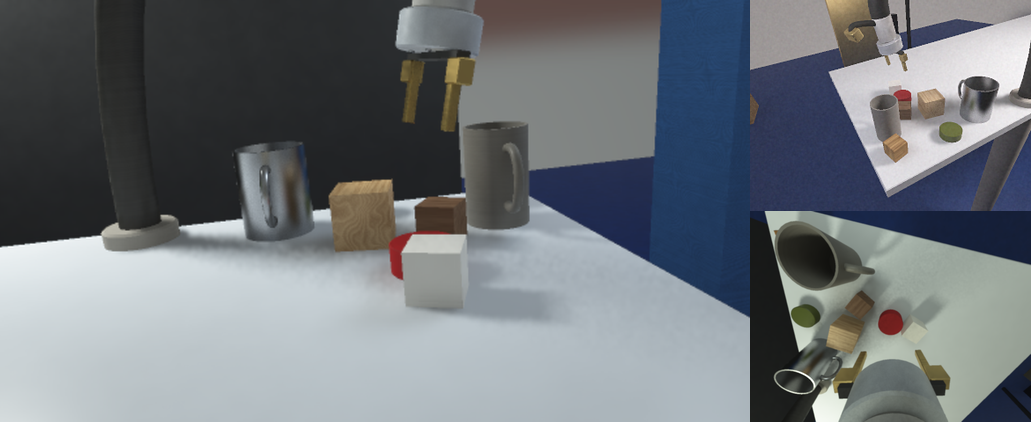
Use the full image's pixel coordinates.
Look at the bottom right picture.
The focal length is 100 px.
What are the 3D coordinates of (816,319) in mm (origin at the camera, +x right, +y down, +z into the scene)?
(-188, 8, 255)

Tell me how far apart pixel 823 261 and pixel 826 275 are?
1.13 inches

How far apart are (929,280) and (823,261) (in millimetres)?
223

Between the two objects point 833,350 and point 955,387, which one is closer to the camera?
point 833,350

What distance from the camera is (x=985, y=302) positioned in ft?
0.827

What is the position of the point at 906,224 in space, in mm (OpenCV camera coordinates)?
(143, -844, 918)

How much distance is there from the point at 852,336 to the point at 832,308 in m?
0.100

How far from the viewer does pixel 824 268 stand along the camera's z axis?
196 millimetres

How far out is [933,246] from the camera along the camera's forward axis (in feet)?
0.668

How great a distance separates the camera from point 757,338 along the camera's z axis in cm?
47.5

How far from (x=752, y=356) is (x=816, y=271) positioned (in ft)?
2.139

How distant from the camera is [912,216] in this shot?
0.896 meters

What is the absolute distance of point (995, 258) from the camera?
0.696 ft

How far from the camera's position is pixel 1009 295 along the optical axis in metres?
0.245

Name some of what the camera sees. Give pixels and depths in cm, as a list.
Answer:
- block [859,305]: 21.2 cm
- cube [913,329]: 23.3 cm
- cylinder [890,322]: 24.5 cm
- mug [816,257]: 17.4 cm

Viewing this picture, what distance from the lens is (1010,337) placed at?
29.7 cm

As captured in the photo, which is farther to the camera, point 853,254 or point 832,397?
point 832,397

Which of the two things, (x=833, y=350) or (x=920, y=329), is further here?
(x=833, y=350)
